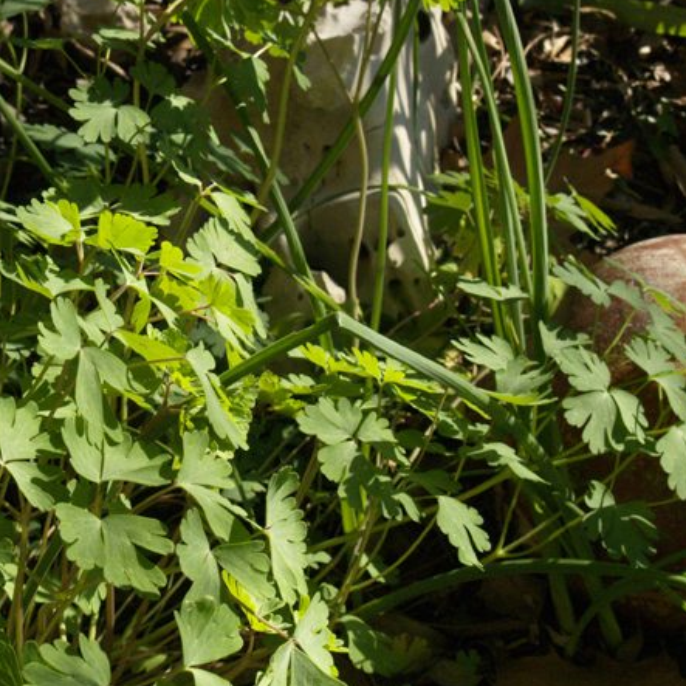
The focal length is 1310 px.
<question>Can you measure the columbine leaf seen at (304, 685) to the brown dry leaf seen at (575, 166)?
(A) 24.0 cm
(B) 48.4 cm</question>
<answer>B</answer>
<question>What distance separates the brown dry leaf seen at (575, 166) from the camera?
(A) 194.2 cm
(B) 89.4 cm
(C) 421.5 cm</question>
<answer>B</answer>
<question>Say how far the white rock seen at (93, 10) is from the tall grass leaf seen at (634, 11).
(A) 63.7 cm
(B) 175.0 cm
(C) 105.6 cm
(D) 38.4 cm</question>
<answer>D</answer>
